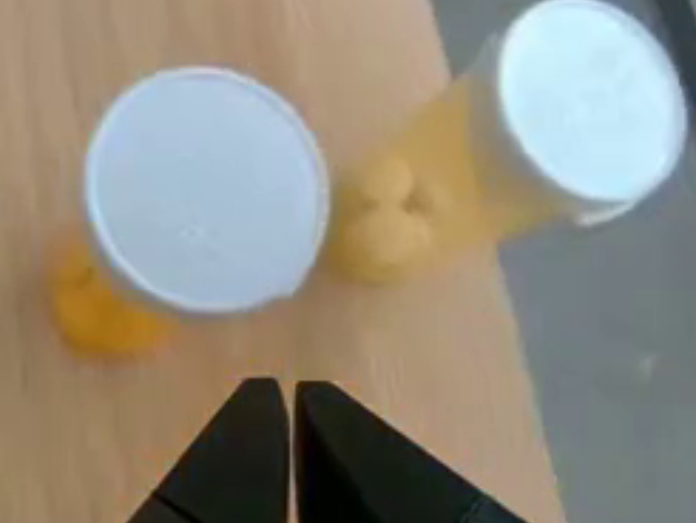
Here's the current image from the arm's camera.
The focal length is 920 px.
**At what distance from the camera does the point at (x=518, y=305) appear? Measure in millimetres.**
1325 millimetres

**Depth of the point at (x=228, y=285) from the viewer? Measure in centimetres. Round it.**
9 centimetres

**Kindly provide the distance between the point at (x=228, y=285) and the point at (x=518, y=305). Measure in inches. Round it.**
49 inches

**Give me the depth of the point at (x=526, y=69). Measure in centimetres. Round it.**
11 centimetres

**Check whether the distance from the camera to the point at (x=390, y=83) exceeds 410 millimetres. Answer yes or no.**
no

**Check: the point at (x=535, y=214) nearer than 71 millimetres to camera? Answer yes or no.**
no

